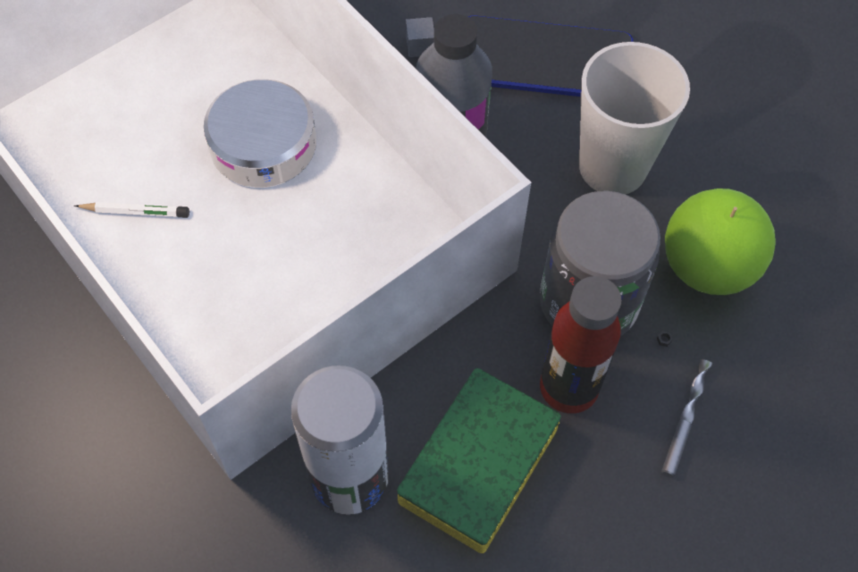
Which lies at the greater depth: the can located at [342, 438] or the phone located at [541, 53]? phone
Measured from the camera, is the spot at [95, 458] farther than the cube located at [419, 35]? (yes/no) no
Let me know the depth of the spot at [36, 99]. In m, please. Leave out the unit. 0.89
